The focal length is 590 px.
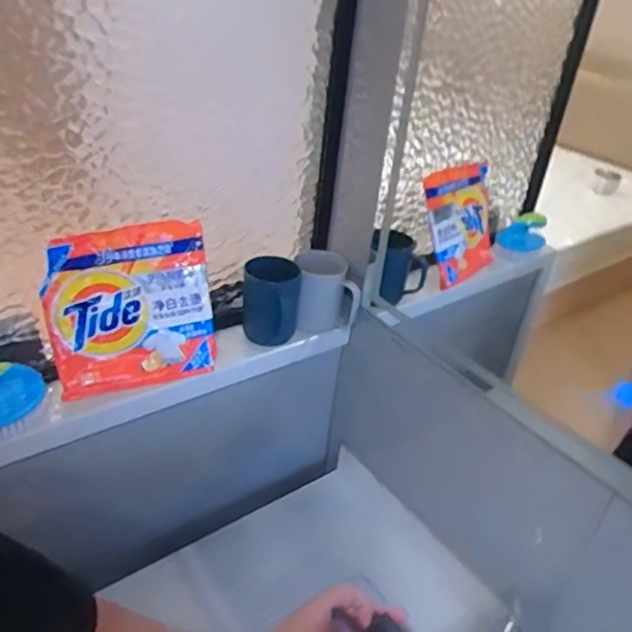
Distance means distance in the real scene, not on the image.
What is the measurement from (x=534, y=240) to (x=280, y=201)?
62.3 cm

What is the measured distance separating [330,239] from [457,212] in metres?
0.28

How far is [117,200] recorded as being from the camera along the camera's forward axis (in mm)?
683

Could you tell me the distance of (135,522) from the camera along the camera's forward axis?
0.82 meters

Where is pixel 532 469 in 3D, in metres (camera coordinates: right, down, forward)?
(0.360, 0.255, 0.982)

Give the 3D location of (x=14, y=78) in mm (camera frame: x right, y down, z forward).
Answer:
(-284, -224, 556)

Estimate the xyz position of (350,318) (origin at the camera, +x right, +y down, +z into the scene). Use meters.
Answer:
(0.052, 0.004, 0.894)

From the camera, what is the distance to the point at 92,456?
0.73m

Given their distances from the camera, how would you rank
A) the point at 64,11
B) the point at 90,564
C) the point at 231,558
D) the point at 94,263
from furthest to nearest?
the point at 231,558, the point at 90,564, the point at 94,263, the point at 64,11

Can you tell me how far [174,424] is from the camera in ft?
2.61

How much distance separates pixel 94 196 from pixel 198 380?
0.27 metres

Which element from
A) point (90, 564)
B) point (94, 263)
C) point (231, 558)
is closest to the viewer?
point (94, 263)

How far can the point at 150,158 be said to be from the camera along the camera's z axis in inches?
27.14

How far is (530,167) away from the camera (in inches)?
46.17

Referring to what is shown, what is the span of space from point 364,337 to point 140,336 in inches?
15.52

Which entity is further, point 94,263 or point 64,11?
point 94,263

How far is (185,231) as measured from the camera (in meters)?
0.74

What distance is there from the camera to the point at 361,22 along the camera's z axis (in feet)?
2.48

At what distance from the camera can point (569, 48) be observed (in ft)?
3.49

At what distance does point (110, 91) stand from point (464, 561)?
89.6 centimetres

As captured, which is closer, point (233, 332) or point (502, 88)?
point (233, 332)

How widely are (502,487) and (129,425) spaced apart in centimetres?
62.5
